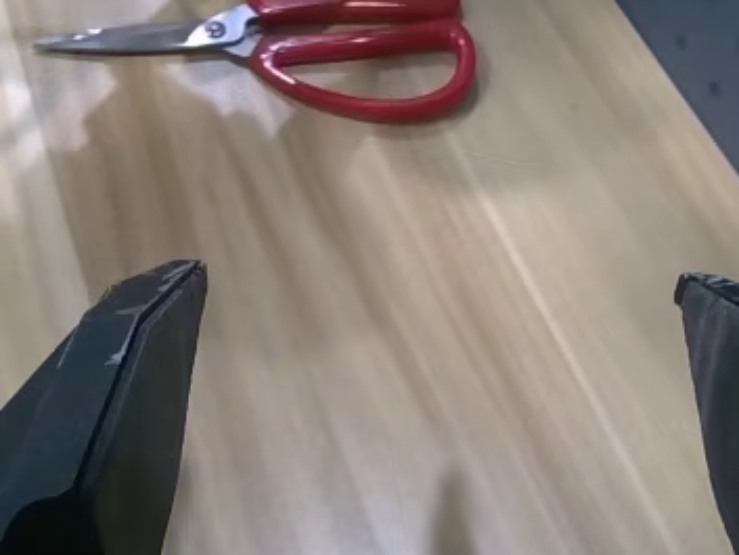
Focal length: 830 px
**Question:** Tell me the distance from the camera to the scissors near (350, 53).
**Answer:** 31.7 cm.

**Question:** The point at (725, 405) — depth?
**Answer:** 10.9 cm.

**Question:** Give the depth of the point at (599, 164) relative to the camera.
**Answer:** 30.8 cm.

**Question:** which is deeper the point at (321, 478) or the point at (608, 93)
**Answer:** The point at (608, 93).

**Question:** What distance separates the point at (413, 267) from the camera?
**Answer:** 28.2 cm.

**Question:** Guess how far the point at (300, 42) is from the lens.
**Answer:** 31.3 cm.

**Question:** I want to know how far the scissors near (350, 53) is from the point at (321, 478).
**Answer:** 16.2 cm.

